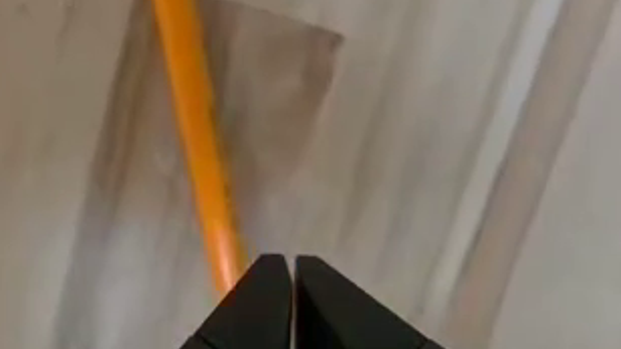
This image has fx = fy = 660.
**Question:** What distance separates the orange pencil near [178, 31] from the camera?
**Answer:** Around 4.9 in.

**Question:** For this image, determine the depth of pixel [51, 75].
**Answer:** Around 5.0 in.

**Question:** Pixel [513, 297]: how much farther than pixel [91, 237]?
**Answer:** Around 1.1 in.

**Question:** what's the real distance pixel [178, 239] to pixel [91, 237]
**Answer:** Around 0.7 in.

**Question:** Can you tell how far pixel [152, 212] is from the camera?
**Answer:** Around 5.5 in.

